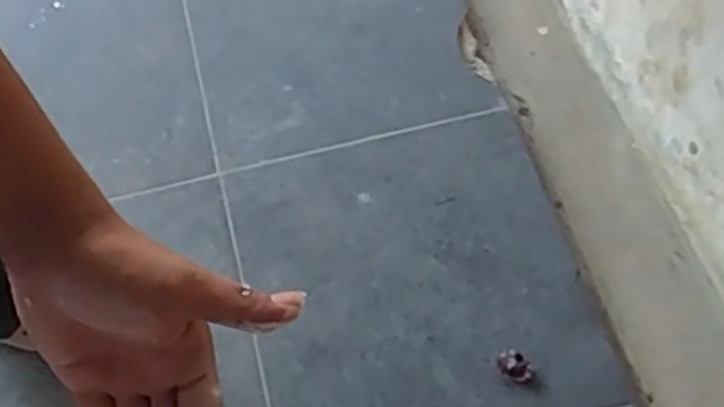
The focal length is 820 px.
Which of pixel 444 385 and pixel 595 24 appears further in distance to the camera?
pixel 595 24

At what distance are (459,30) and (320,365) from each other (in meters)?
0.49

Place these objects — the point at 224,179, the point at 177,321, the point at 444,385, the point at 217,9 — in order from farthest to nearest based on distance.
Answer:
the point at 217,9, the point at 224,179, the point at 444,385, the point at 177,321

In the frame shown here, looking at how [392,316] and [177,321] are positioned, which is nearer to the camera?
[177,321]

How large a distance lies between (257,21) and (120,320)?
32.64 inches

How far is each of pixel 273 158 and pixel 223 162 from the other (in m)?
0.07

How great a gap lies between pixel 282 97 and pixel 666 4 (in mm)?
479

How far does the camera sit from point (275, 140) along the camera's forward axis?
3.484ft

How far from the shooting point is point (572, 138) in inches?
42.59

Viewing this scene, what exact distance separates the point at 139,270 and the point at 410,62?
2.569 feet

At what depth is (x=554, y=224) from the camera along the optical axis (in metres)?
1.03

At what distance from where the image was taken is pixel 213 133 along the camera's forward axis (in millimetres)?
1056

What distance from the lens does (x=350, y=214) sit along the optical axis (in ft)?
3.37

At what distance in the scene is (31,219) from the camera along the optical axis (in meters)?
0.35

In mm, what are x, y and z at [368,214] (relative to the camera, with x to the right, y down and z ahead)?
(6, 13, 1025)

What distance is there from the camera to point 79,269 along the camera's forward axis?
0.36 metres

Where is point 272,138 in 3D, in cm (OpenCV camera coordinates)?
(-11.8, -8.5, 106.3)

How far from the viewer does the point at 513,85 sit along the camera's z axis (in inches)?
43.91

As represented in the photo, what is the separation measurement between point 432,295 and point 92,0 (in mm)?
652

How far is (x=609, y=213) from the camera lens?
3.412 feet

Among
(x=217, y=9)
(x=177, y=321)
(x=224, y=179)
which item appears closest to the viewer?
(x=177, y=321)

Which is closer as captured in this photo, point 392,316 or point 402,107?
point 392,316

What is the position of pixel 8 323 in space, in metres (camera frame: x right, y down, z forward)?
(-0.397, 0.135, 0.902)
